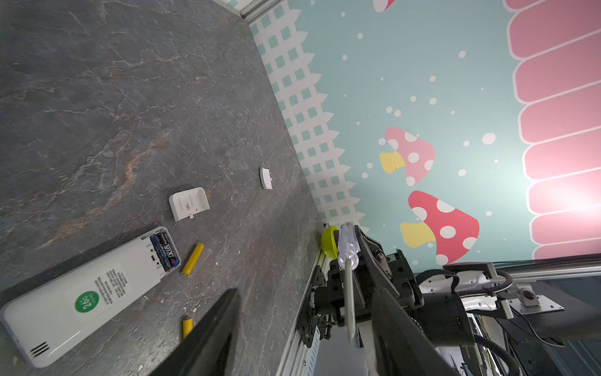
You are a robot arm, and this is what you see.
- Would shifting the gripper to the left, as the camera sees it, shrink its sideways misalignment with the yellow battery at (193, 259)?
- Yes.
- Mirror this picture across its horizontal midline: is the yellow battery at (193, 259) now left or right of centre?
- Left.
